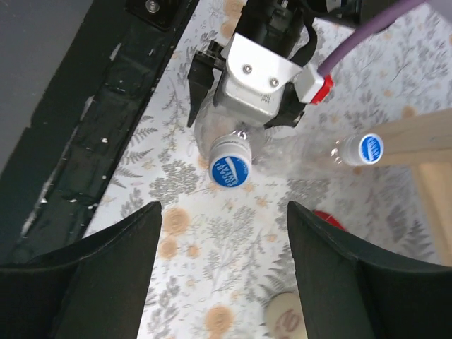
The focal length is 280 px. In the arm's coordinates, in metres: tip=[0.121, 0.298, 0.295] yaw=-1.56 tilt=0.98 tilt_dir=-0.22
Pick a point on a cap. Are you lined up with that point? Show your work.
Cap: pixel (231, 164)
Where the gripper would land if it went straight down: (165, 196)
Gap right in the picture ~ 0.015 m
Gap up in the picture ~ 0.027 m
Picture right, in the arm's axes = (cos(yaw), sin(yaw)) = (cos(-1.56), sin(-1.56)) = (0.011, -1.000)
Picture up, in the arm's axes = (-sin(yaw), cos(yaw)) = (1.000, 0.011)
Move = gap right * picture right + gap up * picture up = 0.015 * (0.011, -1.000) + 0.027 * (1.000, 0.011) = (0.027, -0.015) m
Target = tip + move = (0.121, 0.298) + (0.027, -0.015) = (0.148, 0.283) m
Distance to move = sqrt(0.027**2 + (-0.015)**2) = 0.031 m
Lined up (within 0.02 m)? 0.031 >= 0.02, so no
